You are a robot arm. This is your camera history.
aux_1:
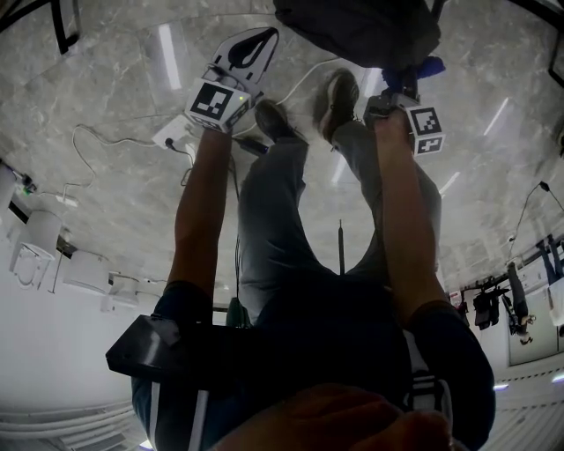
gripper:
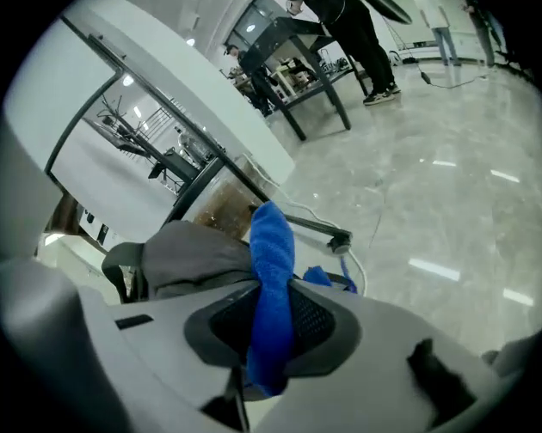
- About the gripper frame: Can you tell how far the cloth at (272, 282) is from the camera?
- about 3.8 inches
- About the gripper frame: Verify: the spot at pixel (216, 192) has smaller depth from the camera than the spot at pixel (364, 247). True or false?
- false
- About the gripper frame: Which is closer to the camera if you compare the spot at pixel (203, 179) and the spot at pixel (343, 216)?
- the spot at pixel (203, 179)
